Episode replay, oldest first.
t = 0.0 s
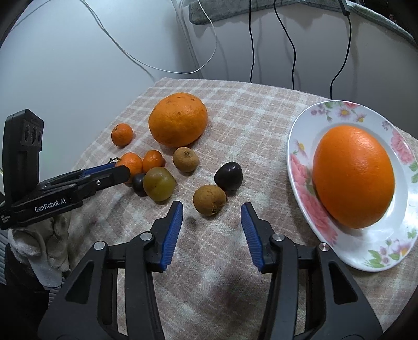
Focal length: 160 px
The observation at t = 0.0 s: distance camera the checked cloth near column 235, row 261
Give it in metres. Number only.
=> 0.107
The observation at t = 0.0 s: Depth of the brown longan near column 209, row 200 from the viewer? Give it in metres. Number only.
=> 0.125
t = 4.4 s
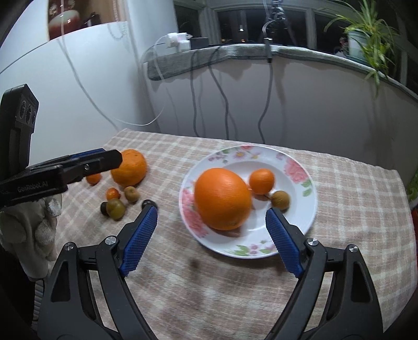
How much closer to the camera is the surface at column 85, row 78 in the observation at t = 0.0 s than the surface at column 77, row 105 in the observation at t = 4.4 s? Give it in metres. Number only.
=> 0.086
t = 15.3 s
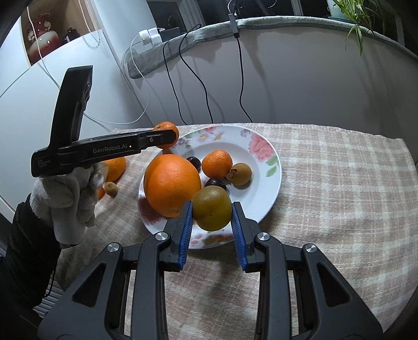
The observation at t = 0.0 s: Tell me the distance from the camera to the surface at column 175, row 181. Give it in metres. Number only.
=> 0.159
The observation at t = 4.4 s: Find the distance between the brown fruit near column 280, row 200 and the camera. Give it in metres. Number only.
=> 0.181
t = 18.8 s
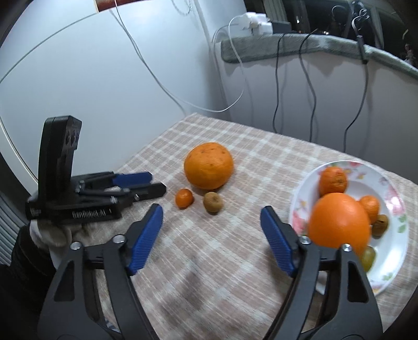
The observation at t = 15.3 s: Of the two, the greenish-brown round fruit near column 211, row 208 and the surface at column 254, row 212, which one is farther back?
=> surface at column 254, row 212
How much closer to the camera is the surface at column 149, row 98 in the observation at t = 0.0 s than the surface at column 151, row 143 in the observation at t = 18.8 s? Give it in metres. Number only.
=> 0.070
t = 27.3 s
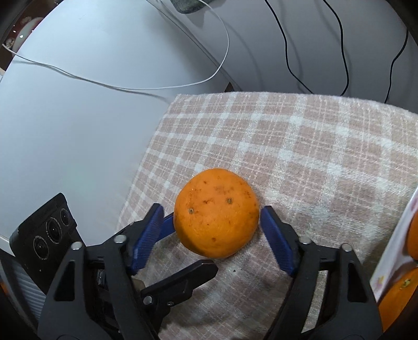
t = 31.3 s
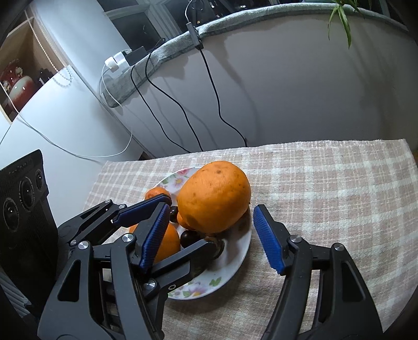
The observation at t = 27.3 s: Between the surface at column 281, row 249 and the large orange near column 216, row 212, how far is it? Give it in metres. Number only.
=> 0.048
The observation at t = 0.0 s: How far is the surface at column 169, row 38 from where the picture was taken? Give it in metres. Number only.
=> 0.355
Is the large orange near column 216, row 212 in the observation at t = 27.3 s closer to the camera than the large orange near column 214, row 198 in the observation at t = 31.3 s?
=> Yes.
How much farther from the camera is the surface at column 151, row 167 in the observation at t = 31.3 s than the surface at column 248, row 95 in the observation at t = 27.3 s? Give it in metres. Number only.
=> 0.150
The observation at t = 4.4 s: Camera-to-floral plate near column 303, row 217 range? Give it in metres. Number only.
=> 0.159
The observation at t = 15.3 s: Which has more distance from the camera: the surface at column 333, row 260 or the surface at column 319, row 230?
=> surface at column 319, row 230
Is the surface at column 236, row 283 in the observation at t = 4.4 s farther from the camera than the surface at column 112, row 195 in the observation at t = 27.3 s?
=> No.
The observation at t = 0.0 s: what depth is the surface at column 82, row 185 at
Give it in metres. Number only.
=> 0.109
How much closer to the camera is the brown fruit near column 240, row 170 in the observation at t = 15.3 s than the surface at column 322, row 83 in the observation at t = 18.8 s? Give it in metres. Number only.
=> 0.117
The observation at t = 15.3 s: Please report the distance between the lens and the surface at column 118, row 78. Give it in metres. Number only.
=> 0.482
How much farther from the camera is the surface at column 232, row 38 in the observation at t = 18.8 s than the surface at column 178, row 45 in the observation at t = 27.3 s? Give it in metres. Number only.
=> 0.068
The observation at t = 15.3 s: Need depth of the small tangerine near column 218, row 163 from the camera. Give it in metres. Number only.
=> 0.187
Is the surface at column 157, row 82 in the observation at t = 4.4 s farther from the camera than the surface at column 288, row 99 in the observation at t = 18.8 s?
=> Yes.
